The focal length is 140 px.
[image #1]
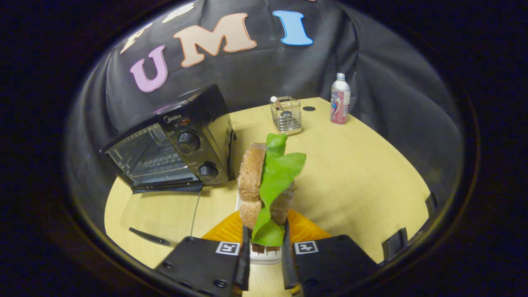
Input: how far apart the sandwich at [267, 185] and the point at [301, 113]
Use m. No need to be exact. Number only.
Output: 0.48
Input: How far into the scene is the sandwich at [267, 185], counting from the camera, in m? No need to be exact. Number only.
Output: 0.09
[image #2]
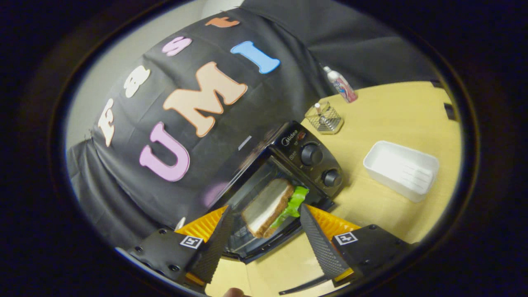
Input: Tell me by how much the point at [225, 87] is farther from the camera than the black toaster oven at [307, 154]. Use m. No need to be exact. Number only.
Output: 0.40
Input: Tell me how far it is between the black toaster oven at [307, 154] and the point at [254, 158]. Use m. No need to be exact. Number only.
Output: 0.07
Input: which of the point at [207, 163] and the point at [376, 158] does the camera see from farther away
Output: point at [207, 163]
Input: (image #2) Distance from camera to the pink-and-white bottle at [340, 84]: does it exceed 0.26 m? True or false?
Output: true
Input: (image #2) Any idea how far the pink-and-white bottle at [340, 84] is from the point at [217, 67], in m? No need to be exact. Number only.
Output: 0.59
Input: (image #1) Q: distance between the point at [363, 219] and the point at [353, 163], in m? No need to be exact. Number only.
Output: 0.15
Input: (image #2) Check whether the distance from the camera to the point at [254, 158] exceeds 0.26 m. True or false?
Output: false
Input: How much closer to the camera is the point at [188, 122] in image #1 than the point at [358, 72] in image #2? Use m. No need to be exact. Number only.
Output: 0.42
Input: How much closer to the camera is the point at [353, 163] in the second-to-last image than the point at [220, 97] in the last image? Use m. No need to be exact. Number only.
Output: 0.31
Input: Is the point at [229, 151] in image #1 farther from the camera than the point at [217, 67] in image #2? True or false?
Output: false
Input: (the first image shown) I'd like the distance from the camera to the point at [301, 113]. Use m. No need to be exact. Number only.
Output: 0.50
